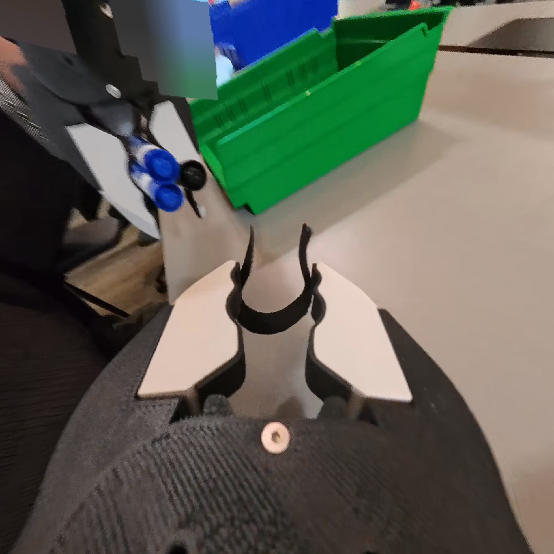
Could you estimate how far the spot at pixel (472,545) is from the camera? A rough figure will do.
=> 0.04 m
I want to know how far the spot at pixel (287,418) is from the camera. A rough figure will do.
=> 0.17 m
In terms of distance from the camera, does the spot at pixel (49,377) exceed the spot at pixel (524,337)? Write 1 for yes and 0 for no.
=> 1
